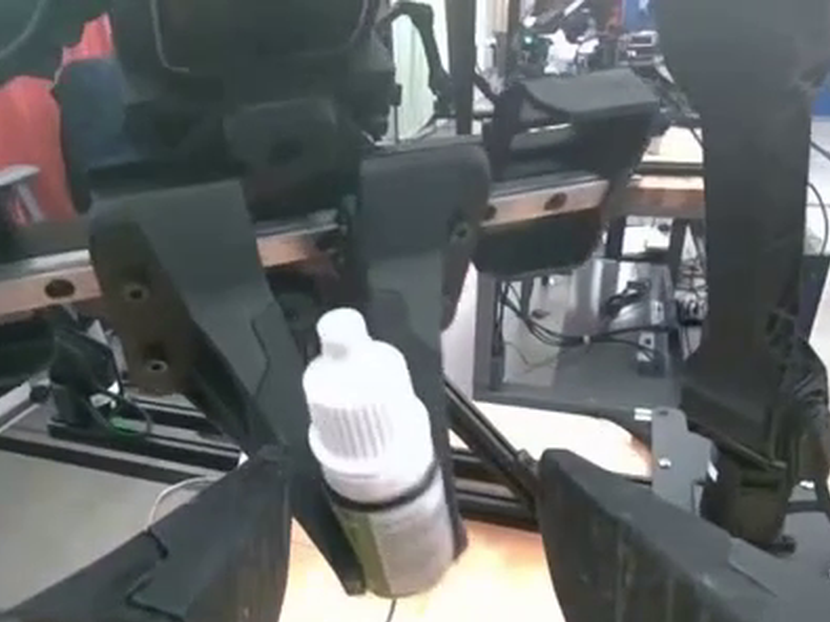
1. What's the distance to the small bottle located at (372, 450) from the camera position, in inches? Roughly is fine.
That's 4 inches.
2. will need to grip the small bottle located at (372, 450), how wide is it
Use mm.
Just about 17 millimetres.
